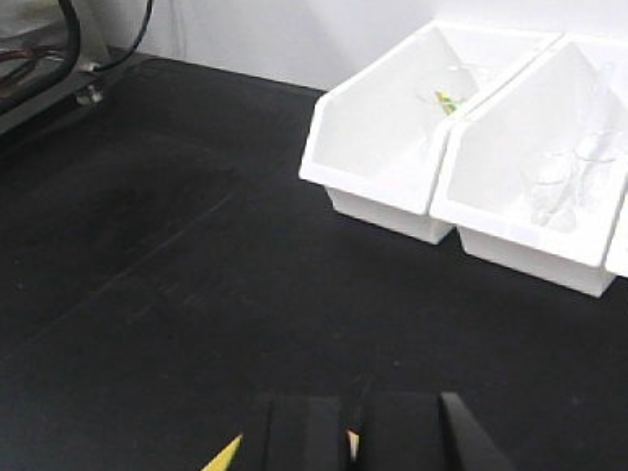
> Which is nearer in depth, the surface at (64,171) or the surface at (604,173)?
the surface at (604,173)
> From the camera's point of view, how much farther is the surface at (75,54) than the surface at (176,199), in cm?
23.0 cm
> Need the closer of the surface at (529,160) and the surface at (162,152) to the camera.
the surface at (529,160)
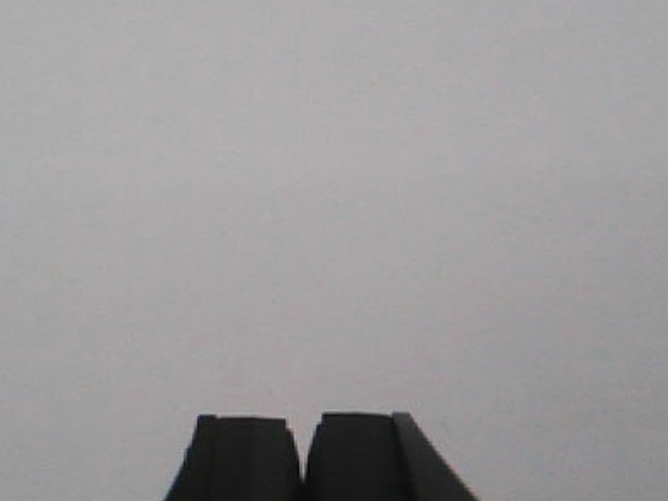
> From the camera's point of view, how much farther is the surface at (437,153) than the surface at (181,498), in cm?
79.2 cm
